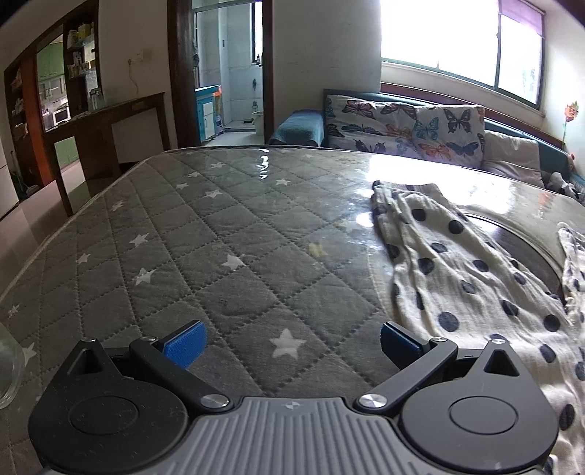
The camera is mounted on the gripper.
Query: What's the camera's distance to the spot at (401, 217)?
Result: 27.1cm.
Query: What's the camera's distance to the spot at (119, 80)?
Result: 163.3cm.
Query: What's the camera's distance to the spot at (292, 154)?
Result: 47.7cm.
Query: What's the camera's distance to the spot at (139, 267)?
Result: 23.2cm.
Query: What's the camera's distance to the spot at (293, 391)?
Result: 14.4cm.
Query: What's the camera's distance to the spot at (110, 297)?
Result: 19.9cm.
